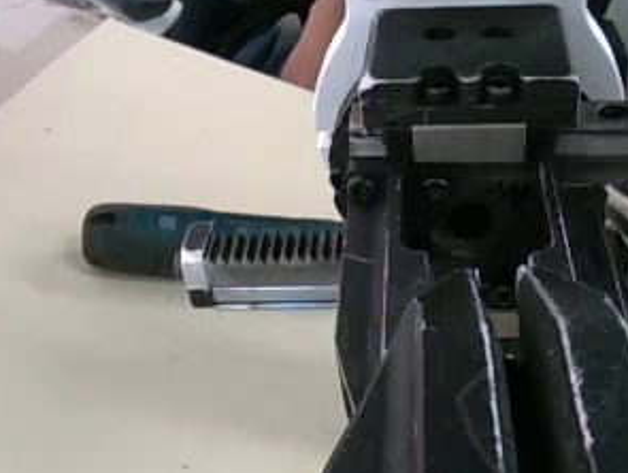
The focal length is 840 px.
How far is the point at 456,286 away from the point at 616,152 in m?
0.064

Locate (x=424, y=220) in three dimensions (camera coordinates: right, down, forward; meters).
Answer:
(0.018, -0.003, 0.139)

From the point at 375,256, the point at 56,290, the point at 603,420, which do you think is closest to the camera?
the point at 603,420

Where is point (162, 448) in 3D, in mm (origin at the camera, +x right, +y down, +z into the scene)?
(-62, 89, 363)

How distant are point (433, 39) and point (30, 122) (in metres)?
0.461

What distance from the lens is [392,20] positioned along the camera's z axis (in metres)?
0.149

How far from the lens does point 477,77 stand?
132 mm

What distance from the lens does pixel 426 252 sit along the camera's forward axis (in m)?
0.138

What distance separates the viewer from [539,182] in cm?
13.3

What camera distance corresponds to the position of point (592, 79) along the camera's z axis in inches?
5.91

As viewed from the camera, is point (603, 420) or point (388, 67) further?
point (388, 67)

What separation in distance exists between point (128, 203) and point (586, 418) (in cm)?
42.1

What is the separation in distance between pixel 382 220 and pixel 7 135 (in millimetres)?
452

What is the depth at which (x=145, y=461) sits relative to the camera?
0.355 metres

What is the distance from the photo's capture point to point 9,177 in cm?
50.1

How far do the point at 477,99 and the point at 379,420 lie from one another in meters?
0.077

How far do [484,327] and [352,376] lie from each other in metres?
0.050

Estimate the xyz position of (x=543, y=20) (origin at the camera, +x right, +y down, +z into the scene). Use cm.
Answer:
(4.0, -3.8, 14.4)

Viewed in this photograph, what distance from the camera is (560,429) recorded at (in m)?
0.065

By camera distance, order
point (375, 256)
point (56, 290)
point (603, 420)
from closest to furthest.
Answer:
point (603, 420), point (375, 256), point (56, 290)

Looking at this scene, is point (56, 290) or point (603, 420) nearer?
point (603, 420)

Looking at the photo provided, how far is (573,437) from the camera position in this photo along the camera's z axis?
63 millimetres
